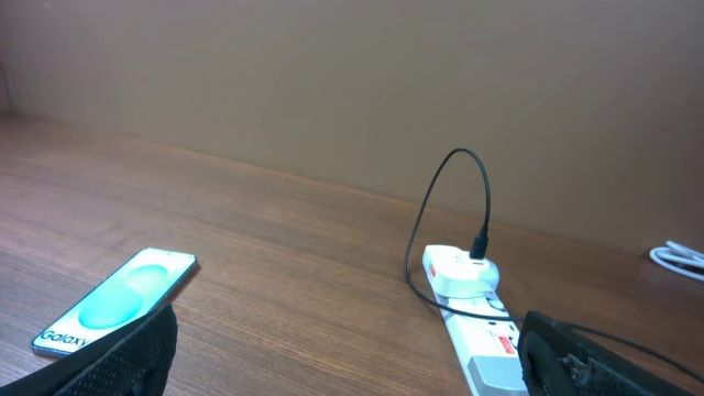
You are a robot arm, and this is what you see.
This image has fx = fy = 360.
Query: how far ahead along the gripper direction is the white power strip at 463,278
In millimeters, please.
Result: About 216 millimeters, forward only.
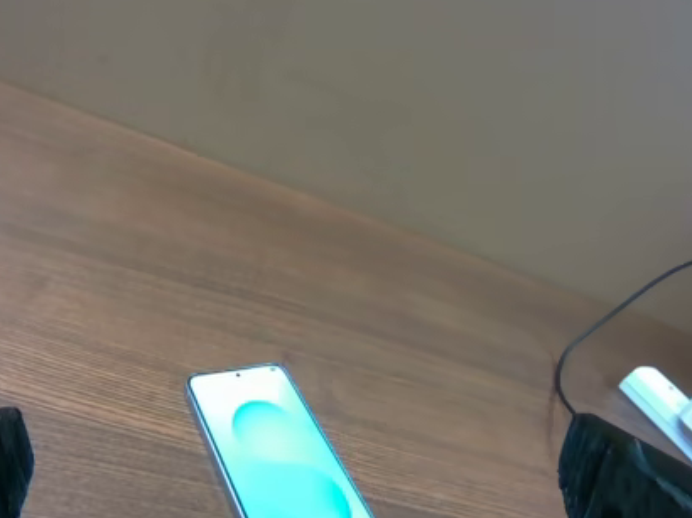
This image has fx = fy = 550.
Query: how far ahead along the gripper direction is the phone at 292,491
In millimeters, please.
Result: About 129 millimeters, forward only.
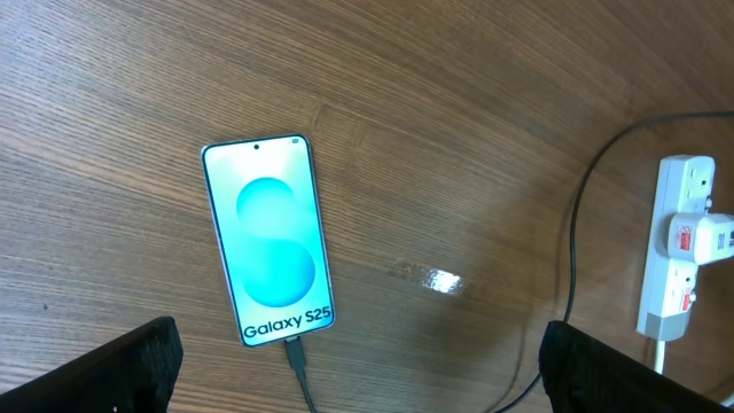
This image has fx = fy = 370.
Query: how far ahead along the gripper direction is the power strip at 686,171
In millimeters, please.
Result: About 286 millimeters, forward only.
